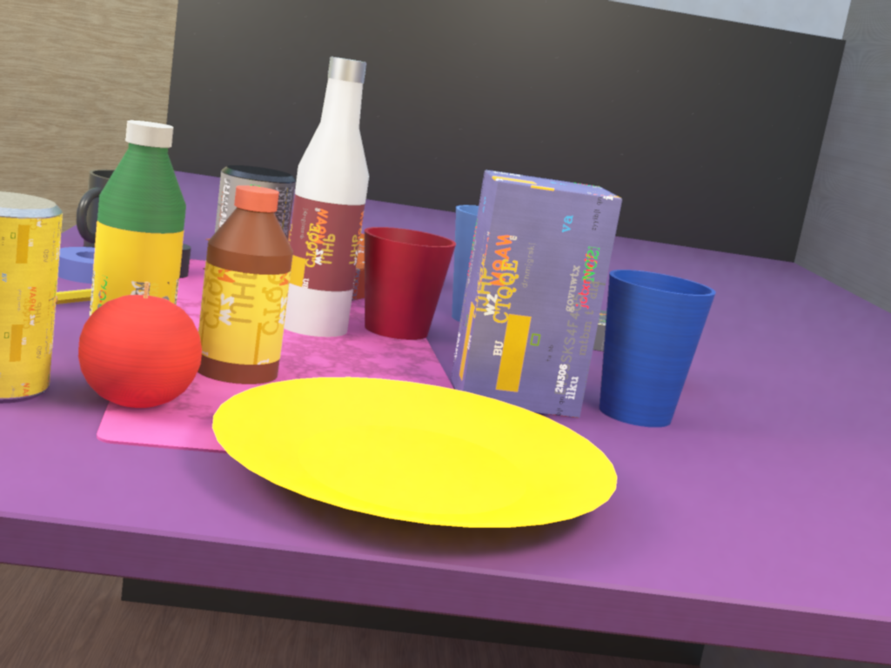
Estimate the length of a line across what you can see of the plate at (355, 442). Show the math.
Real size ≈ 23.9 cm
Edge pixels: (213, 421), (615, 482)
Size in pixels = √((615 - 213)² + (482 - 421)²) = 407 px
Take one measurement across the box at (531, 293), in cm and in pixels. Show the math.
Real size ≈ 10.2 cm
Edge pixels: (466, 283), (600, 305)
Size in pixels = √((600 - 466)² + (305 - 283)²) = 136 px
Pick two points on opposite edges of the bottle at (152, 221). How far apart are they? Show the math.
Real size ≈ 5.7 cm
Edge pixels: (97, 217), (184, 224)
Size in pixels = √((184 - 97)² + (224 - 217)²) = 87 px
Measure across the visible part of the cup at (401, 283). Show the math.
Real size ≈ 6.8 cm
Edge pixels: (364, 279), (441, 289)
Size in pixels = √((441 - 364)² + (289 - 279)²) = 78 px
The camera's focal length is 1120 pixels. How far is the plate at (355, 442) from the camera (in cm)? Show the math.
Distance from the camera = focal length × real size / size in pixels = 1120 × 23.9 / 407 = 65.8 cm
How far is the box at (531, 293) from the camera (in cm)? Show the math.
Distance from the camera = focal length × real size / size in pixels = 1120 × 10.2 / 136 = 84.0 cm
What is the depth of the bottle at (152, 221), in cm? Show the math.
Distance from the camera = focal length × real size / size in pixels = 1120 × 5.7 / 87 = 73.4 cm
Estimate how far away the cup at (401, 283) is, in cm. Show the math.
Distance from the camera = focal length × real size / size in pixels = 1120 × 6.8 / 78 = 97.6 cm
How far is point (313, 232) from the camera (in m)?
0.937
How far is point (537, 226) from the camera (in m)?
0.805
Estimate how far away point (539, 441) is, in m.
0.737
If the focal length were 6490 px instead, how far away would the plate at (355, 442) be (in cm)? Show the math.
Distance from the camera = focal length × real size / size in pixels = 6490 × 23.9 / 407 = 381.1 cm
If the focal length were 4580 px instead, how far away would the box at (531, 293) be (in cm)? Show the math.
Distance from the camera = focal length × real size / size in pixels = 4580 × 10.2 / 136 = 343.5 cm
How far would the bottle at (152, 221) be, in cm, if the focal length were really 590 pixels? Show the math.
Distance from the camera = focal length × real size / size in pixels = 590 × 5.7 / 87 = 38.7 cm
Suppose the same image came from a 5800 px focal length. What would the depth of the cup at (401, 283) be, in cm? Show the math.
Distance from the camera = focal length × real size / size in pixels = 5800 × 6.8 / 78 = 505.6 cm
